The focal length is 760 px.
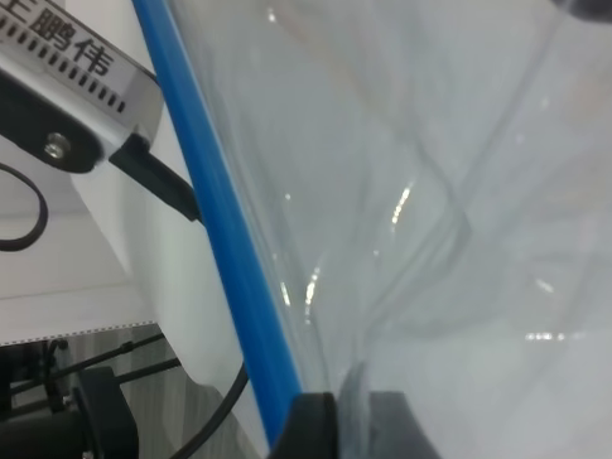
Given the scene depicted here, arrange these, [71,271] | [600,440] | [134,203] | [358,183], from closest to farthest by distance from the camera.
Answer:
[600,440]
[358,183]
[134,203]
[71,271]

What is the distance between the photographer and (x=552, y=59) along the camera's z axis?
0.805 feet

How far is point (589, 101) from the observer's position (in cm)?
23.6

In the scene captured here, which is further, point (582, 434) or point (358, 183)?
point (358, 183)

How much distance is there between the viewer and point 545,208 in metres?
0.250

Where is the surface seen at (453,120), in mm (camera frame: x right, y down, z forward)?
(55, -41, 285)

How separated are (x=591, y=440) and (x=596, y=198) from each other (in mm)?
74

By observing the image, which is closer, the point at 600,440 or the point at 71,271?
the point at 600,440

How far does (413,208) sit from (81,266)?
1.255m

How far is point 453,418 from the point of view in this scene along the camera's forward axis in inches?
11.09

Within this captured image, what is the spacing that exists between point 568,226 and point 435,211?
0.198ft

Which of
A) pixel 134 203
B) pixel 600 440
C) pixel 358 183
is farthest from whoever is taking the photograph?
pixel 134 203

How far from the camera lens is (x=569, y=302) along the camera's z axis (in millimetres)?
241

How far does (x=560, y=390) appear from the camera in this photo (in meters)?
0.241

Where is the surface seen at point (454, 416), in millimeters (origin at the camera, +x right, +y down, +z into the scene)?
(56, 70, 281)

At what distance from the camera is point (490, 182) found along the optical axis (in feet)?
0.884

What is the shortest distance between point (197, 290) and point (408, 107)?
260 millimetres

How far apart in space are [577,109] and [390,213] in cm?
9.7

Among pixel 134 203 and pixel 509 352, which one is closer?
pixel 509 352

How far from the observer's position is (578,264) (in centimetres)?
23.9

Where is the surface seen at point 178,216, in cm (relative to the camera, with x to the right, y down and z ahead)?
(-9.1, -0.9, 54.3)

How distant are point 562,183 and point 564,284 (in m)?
0.032

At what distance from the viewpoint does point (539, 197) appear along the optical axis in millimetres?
252
